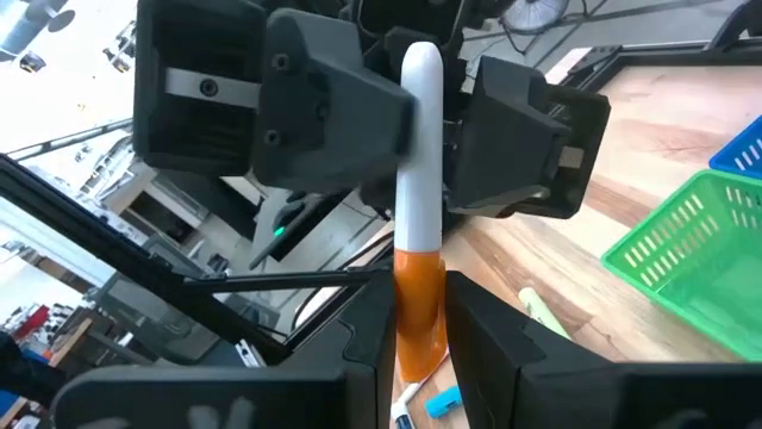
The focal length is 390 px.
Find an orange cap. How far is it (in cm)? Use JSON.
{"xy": [418, 304], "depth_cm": 9.9}
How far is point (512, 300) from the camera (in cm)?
42.9
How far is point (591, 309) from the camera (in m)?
0.358
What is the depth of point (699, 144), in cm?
39.7
